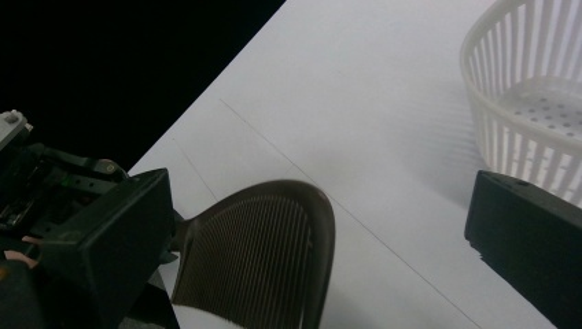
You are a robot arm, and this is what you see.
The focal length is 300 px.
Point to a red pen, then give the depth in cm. I don't see any red pen in this image.
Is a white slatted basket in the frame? yes
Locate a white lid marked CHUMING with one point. This photo doesn't show any white lid marked CHUMING.
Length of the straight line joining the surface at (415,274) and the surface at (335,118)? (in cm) 17 centimeters
